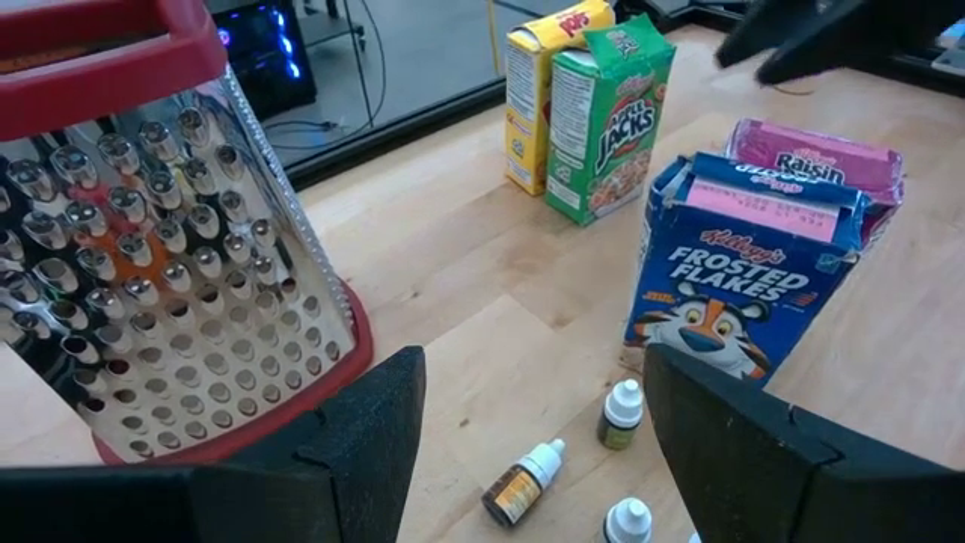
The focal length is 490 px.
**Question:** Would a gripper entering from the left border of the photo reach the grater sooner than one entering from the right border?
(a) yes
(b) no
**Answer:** (a) yes

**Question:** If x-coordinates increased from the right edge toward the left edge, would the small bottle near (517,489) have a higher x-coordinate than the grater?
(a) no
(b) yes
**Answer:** (a) no

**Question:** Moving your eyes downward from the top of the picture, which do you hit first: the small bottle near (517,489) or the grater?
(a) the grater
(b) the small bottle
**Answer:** (a) the grater

